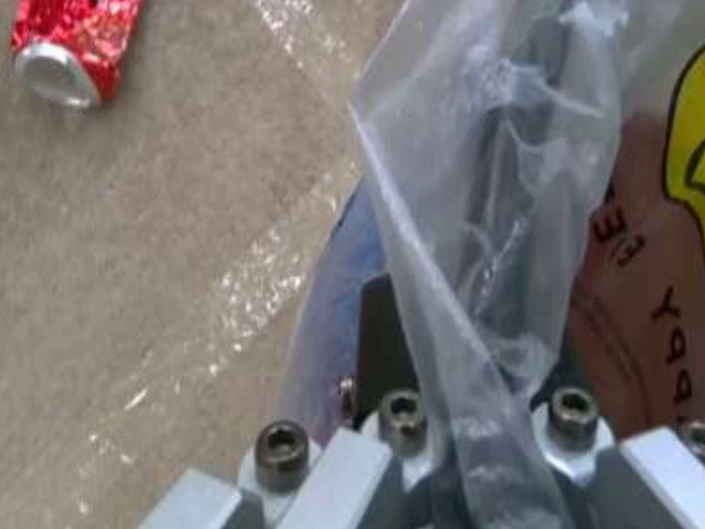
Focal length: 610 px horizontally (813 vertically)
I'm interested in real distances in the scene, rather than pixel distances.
Tell me the distance between the spot at (141,312) and the spot at (61,128).
4.9 inches

Who's farther from the camera here, the spot at (151,289) or the spot at (439,30)?
The spot at (151,289)

Distance of the spot at (184,390) from the lens?
15.9 inches

The spot at (82,121) — depth?
17.8 inches

Which is farther out, the spot at (6,492) or the spot at (61,128)?
The spot at (61,128)

